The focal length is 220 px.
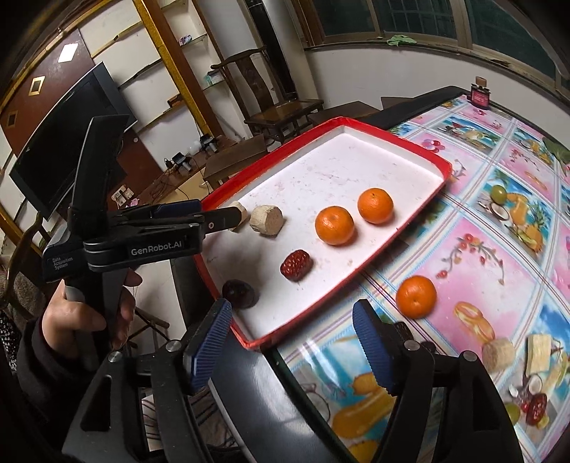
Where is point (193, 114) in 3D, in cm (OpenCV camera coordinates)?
(-84.1, -112.2, 151.1)

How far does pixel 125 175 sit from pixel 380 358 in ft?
7.10

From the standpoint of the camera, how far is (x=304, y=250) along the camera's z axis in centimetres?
21.9

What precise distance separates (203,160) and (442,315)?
1763mm

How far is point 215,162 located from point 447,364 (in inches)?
50.25

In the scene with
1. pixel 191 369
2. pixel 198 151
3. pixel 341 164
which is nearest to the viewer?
pixel 191 369

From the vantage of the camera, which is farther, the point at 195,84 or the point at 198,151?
the point at 198,151

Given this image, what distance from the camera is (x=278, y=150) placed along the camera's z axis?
0.30 metres

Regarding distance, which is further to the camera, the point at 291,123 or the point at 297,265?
the point at 291,123

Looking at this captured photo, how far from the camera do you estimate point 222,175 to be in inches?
41.86

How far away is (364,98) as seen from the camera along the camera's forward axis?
1.43 metres

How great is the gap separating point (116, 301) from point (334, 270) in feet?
0.63

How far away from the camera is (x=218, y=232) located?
0.891 feet

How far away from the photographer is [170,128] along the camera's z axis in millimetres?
1494

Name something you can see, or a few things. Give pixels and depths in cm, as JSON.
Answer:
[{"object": "red date", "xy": [296, 265], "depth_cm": 19.2}, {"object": "tray", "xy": [392, 137], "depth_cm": 25.8}]

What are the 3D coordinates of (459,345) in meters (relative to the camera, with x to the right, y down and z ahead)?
(0.140, 0.083, 0.127)

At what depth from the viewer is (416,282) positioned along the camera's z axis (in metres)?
0.15

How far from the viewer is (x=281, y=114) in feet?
4.23
